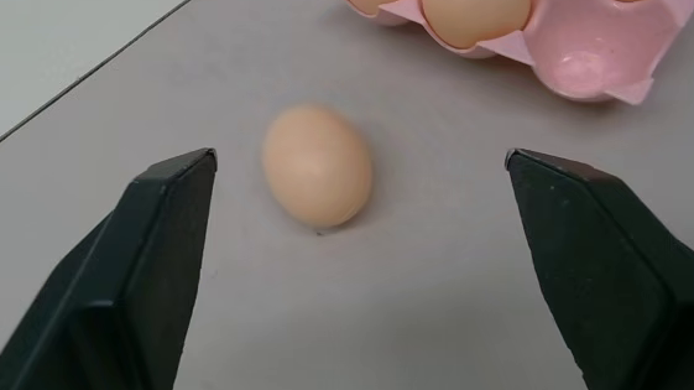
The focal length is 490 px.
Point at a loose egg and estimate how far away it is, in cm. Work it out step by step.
Pixel: (317, 164)
Endpoints: (273, 121), (361, 209)
Apparent size = √((361 - 273)² + (209 - 121)²) = 124 px
Real size ≈ 4.5 cm
Distance from the camera = focal length × real size / apparent size = 490 × 4.5 / 124 = 17.8 cm
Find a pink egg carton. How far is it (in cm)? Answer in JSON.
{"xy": [595, 48], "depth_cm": 18.5}
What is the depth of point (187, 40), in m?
0.260
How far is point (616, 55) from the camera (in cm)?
17.9
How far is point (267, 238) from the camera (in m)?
0.186
